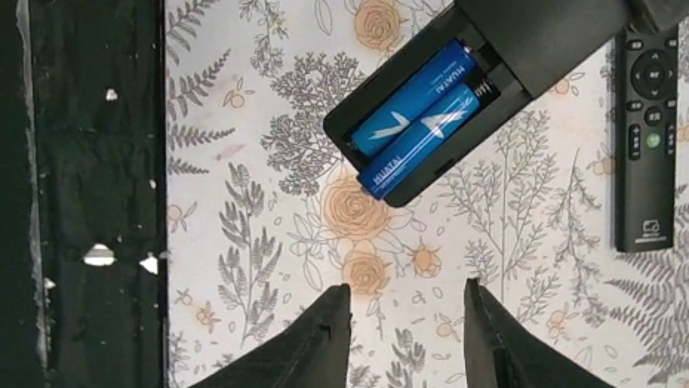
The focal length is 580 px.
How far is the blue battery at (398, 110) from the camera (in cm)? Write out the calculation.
Real size ≈ 4.3 cm
Endpoints: (356, 147), (468, 50)
Size in the image = √((468 − 356)² + (147 − 50)²) = 148 px
Depth = focal length × real size / size in the image = 580 × 4.3 / 148 = 16.9 cm
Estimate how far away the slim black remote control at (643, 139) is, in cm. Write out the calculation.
Real size ≈ 3.8 cm
Endpoints: (617, 139), (676, 139)
Size in the image = 676 − 617 = 59 px
Depth = focal length × real size / size in the image = 580 × 3.8 / 59 = 37.4 cm
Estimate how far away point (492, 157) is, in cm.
35.8
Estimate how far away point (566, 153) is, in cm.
36.7
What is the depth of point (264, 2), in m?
0.32
